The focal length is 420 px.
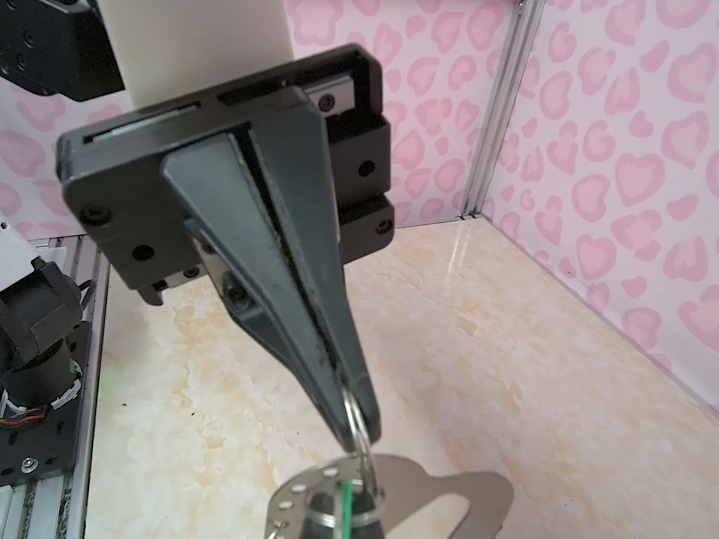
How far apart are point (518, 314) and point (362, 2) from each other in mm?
518

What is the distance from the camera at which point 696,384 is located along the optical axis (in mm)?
590

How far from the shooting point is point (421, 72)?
0.77m

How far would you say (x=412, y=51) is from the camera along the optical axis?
743 millimetres

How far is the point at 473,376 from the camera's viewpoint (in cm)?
54.6

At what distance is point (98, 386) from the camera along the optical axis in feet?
1.53

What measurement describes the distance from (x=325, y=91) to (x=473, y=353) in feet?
1.64

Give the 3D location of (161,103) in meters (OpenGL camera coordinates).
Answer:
(-0.060, 0.047, -0.125)

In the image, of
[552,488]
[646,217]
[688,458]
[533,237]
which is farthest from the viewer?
[533,237]

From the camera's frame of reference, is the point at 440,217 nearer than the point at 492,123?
No

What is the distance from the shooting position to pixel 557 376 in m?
0.56

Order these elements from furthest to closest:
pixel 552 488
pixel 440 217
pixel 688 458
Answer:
pixel 440 217
pixel 688 458
pixel 552 488

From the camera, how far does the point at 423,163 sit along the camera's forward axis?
2.857ft

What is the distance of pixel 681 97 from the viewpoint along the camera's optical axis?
57.6cm

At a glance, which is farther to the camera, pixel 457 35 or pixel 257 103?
pixel 457 35

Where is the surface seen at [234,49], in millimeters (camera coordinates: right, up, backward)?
(-38, 62, -125)

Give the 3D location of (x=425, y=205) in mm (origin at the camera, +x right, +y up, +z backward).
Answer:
(141, 129, -929)

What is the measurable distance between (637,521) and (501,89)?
26.77 inches

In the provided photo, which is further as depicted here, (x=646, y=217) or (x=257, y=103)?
(x=646, y=217)

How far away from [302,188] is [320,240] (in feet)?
0.05

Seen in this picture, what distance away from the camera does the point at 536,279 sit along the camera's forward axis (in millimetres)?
744

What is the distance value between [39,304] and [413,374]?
1.340 ft

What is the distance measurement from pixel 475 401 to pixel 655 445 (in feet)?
0.67
